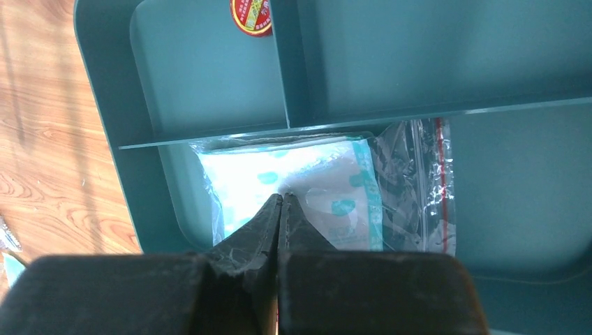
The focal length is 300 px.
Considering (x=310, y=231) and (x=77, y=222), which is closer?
(x=310, y=231)

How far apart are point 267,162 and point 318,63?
0.049 m

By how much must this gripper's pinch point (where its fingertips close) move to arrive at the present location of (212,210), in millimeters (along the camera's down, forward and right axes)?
(7, 19, -39)

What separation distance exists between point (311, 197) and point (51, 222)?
263 mm

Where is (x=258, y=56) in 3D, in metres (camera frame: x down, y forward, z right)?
(-0.050, 0.138, -0.016)

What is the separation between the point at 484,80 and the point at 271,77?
3.34 inches

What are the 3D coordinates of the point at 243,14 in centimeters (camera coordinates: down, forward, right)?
(-6.5, 12.7, -2.1)

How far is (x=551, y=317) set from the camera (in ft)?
0.323

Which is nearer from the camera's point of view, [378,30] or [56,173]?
[378,30]

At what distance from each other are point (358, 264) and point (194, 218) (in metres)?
0.169

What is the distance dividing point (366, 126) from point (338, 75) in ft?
0.080

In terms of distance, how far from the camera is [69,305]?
0.031 meters

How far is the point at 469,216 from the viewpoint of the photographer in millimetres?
120

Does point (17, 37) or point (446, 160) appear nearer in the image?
point (446, 160)

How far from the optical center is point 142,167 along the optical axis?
173mm

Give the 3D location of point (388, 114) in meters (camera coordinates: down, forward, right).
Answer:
(-0.019, 0.113, 0.036)

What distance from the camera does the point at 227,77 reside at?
0.487 ft

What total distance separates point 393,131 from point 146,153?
137mm

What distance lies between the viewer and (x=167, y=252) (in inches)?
7.21

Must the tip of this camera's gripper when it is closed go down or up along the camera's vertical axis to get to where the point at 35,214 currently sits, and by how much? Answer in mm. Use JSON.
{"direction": "down", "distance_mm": 27}

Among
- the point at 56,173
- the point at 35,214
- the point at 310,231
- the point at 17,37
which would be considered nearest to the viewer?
the point at 310,231

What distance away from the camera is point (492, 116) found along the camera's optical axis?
10.7 centimetres

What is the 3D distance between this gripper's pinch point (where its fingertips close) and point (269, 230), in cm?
5.4

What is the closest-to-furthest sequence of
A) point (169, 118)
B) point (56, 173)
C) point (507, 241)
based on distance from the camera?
1. point (507, 241)
2. point (169, 118)
3. point (56, 173)

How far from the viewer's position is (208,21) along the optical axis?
144 mm

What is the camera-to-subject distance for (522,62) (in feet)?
0.326

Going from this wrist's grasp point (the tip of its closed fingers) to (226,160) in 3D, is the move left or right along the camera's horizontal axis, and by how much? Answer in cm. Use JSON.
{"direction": "left", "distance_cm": 2.7}
